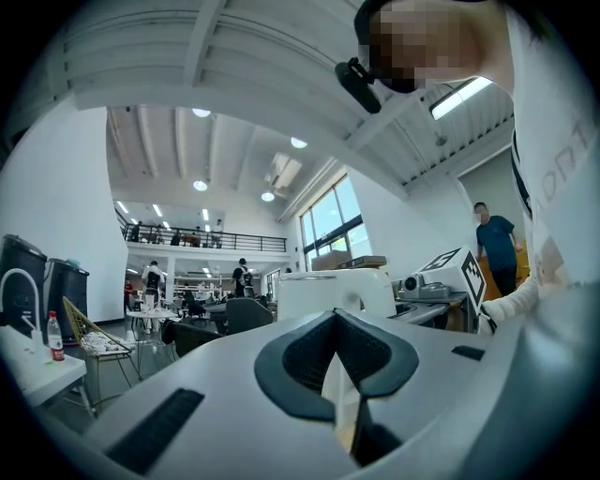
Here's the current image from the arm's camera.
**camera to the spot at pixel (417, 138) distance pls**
About 5.0 ft.

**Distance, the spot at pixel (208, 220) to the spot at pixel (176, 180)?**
Just about 8.1 ft.

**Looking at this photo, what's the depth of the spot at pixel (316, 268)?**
Maybe 10.0 ft.

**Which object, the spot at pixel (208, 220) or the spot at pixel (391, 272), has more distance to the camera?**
The spot at pixel (208, 220), by depth.

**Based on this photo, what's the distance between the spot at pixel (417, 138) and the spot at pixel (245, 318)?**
Close to 10.5 ft.

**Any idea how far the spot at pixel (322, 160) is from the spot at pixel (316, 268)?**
Around 12.7 ft.

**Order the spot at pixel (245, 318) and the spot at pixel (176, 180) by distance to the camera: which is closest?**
The closer one is the spot at pixel (245, 318).

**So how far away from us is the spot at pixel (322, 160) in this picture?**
Estimated at 15.3 ft.

